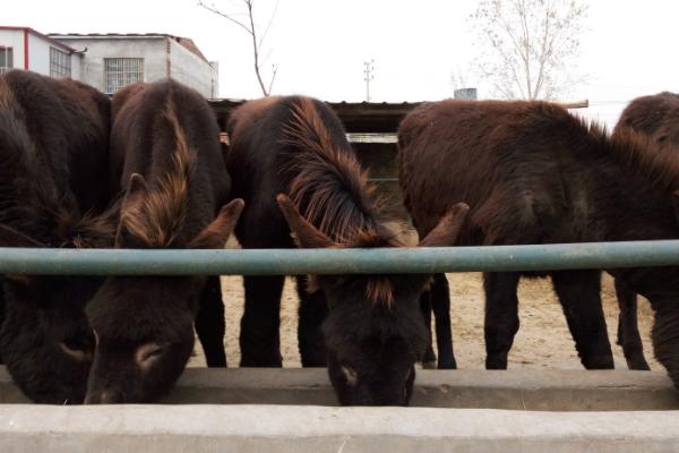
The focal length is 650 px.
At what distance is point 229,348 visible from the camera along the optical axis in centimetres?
671

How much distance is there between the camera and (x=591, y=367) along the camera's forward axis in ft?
14.9

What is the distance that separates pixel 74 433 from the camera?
2312 mm

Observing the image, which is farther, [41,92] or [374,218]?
[41,92]

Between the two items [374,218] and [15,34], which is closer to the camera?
[374,218]

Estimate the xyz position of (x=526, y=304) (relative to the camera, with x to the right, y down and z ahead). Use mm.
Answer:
(2593, 1073, 8969)

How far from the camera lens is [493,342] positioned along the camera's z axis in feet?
15.0

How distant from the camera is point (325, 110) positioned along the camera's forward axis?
15.4ft

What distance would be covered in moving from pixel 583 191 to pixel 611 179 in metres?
0.21

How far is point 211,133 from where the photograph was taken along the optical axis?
454cm

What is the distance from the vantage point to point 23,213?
144 inches

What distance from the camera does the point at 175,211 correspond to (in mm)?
3404

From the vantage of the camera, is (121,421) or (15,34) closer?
(121,421)

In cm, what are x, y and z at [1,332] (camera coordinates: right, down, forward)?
(-184, 58, 353)

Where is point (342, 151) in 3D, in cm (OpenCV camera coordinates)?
(2, -49, 424)

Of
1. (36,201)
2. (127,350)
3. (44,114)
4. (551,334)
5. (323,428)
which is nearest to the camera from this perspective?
(323,428)

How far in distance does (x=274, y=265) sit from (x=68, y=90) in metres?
3.85

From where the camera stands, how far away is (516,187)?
454cm

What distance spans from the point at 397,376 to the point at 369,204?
3.48 feet

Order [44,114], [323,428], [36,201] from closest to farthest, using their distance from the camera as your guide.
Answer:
[323,428], [36,201], [44,114]

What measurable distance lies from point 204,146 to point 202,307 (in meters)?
1.17

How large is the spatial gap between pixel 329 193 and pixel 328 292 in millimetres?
583

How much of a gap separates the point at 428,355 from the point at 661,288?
289 centimetres
